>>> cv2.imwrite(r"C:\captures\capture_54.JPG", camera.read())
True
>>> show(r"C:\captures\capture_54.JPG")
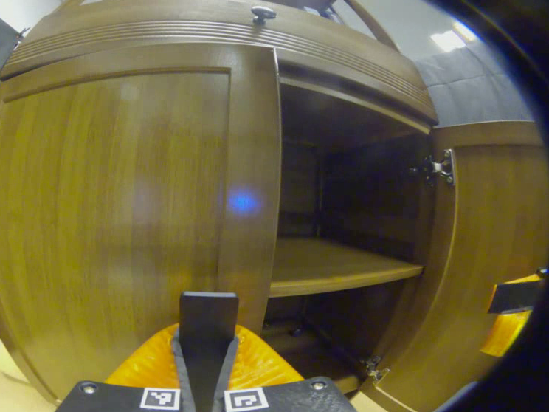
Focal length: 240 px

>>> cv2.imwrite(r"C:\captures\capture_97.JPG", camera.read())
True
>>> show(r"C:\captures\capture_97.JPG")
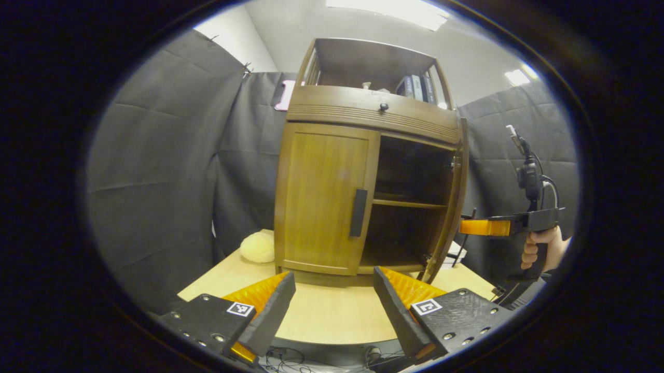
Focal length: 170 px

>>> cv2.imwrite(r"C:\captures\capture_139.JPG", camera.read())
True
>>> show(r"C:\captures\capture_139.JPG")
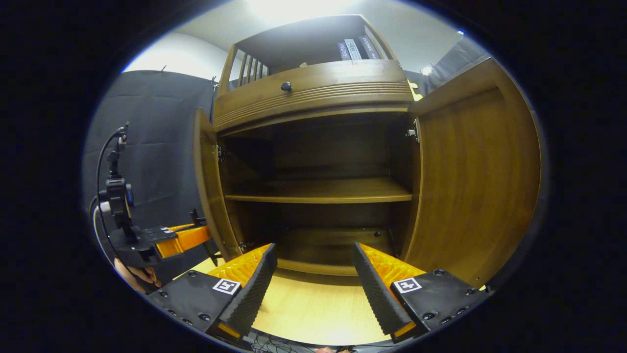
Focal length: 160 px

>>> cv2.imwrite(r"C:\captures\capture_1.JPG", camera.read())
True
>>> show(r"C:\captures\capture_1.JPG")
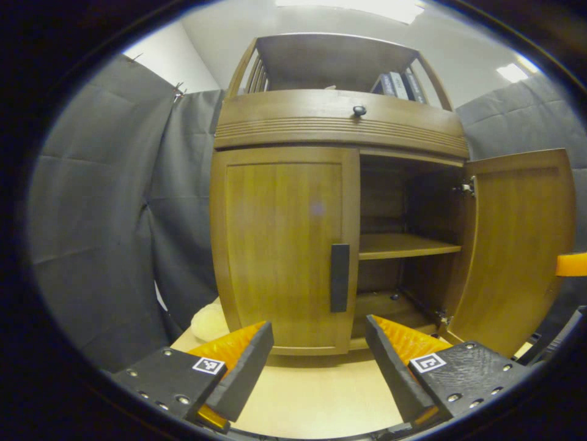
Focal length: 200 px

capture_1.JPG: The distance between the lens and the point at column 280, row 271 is 0.35 metres.
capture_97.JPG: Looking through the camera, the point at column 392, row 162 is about 0.76 metres away.
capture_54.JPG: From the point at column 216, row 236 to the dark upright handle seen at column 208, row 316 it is 0.06 metres.
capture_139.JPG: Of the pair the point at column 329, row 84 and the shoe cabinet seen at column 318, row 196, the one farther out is the shoe cabinet seen at column 318, row 196.
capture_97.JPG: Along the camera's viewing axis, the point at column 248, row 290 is 0.09 metres out.
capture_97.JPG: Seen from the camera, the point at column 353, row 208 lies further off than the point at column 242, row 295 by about 0.42 metres.
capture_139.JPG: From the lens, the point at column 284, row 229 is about 0.78 metres away.
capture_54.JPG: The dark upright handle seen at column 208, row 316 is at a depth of 0.10 metres.
